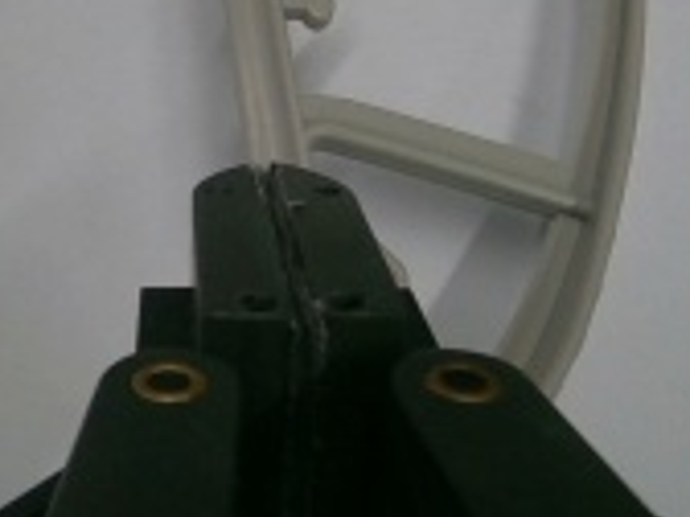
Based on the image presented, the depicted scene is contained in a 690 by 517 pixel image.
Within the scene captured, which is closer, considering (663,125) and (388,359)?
(388,359)

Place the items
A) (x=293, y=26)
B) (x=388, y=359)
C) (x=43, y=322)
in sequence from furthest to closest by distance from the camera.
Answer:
1. (x=293, y=26)
2. (x=43, y=322)
3. (x=388, y=359)

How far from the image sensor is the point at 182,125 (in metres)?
0.164

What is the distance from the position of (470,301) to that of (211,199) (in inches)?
2.69

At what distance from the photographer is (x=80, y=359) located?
5.55 inches

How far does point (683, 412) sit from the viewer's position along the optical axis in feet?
0.531

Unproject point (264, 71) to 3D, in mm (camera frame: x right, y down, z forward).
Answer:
(-15, -33, 158)

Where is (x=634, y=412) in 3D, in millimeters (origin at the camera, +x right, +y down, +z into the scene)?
(46, 25, 160)

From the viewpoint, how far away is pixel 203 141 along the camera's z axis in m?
0.163

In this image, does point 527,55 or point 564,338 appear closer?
point 564,338

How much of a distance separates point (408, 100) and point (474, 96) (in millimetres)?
13

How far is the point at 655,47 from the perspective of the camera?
0.644 ft

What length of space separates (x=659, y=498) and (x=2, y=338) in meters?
0.107

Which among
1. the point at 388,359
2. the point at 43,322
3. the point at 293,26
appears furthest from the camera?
the point at 293,26

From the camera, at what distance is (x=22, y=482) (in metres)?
0.131

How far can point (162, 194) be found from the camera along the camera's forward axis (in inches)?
6.17

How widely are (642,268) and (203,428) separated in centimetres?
12.2

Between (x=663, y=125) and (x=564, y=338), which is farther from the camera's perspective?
(x=663, y=125)

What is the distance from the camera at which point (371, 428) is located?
0.083 meters

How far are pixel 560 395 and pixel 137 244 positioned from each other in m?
0.075

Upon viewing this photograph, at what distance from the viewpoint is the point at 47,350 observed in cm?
14.0

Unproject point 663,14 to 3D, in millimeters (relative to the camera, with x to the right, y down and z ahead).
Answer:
(66, -52, 201)

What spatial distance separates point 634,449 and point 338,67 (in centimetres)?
8.5
